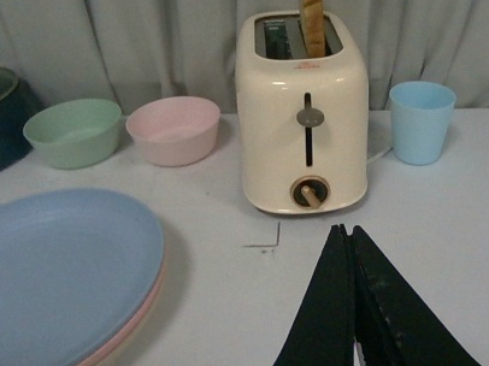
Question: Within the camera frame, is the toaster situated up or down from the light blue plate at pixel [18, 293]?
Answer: up

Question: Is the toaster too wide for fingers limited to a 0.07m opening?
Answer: Yes

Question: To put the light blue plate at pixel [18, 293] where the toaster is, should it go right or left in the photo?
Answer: right

